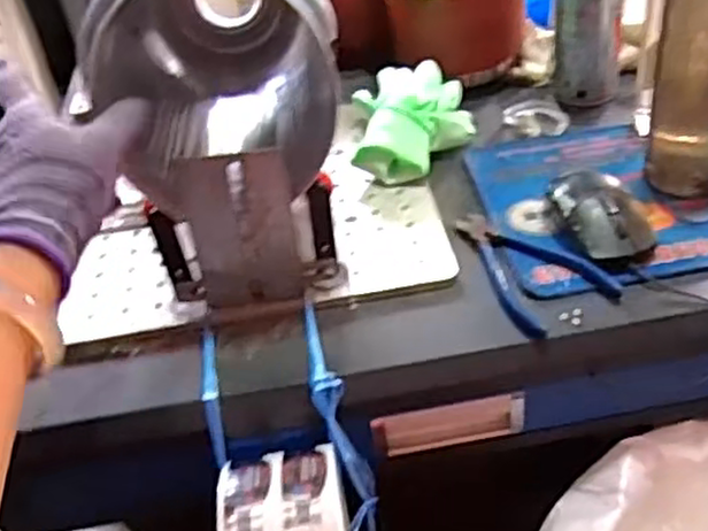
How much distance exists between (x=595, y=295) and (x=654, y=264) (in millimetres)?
56

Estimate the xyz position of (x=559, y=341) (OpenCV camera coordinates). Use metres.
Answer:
(0.140, 0.052, 0.550)

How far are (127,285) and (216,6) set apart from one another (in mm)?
344

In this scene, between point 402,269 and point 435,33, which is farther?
point 435,33

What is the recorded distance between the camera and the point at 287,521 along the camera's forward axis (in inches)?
18.90

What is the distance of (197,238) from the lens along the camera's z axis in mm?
574

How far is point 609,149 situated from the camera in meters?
0.722

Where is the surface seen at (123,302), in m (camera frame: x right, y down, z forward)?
(-0.173, 0.028, 0.622)

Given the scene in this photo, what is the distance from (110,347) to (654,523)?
1.391 ft

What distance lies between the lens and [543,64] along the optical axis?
844 mm

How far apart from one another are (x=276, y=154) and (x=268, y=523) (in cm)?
23.0

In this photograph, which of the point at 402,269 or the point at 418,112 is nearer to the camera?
the point at 402,269

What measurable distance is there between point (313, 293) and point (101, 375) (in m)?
0.159

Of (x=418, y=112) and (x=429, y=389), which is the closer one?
(x=429, y=389)

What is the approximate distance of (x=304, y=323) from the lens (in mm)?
587

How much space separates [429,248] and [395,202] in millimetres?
71

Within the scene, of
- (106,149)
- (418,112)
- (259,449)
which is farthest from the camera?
(418,112)

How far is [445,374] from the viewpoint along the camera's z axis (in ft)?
1.841

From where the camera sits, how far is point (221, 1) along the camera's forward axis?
83.9 cm

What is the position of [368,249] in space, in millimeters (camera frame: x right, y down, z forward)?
(11, -12, 641)

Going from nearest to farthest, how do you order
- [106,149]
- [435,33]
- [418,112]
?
[106,149]
[418,112]
[435,33]

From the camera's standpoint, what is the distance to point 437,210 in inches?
26.54

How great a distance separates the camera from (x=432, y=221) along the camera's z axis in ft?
2.171
